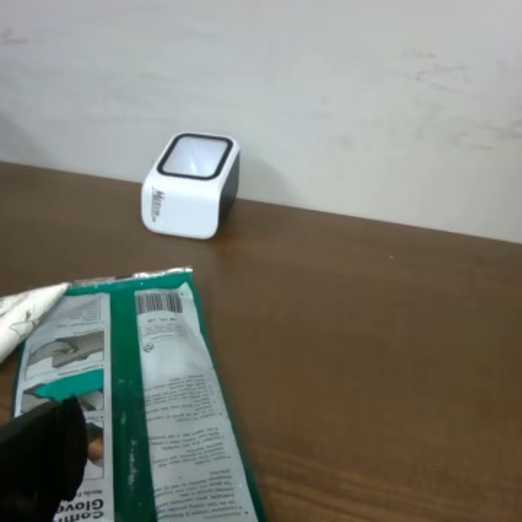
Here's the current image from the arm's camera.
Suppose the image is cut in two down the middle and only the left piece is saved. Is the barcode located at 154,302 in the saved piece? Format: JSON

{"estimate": "yes"}

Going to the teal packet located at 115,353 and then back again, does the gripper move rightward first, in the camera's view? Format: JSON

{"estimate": "no"}

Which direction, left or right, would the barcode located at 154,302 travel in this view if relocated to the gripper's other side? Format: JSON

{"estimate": "right"}

